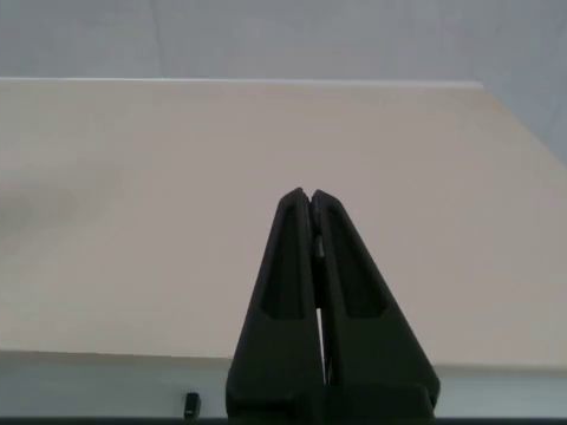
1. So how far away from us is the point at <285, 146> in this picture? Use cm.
50.7cm
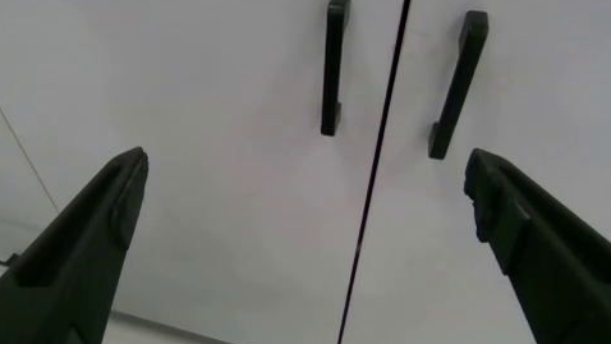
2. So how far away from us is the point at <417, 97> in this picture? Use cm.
30.3cm
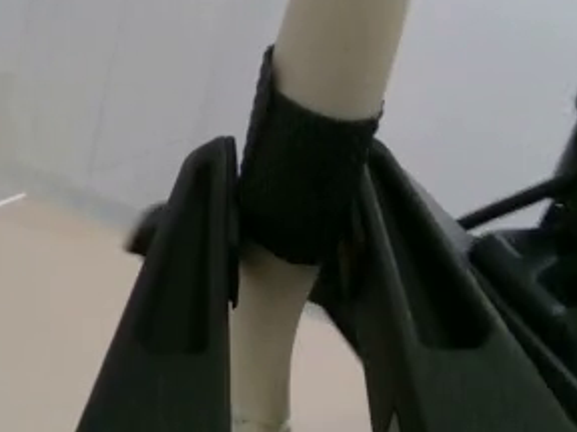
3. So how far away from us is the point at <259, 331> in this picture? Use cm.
12.0cm
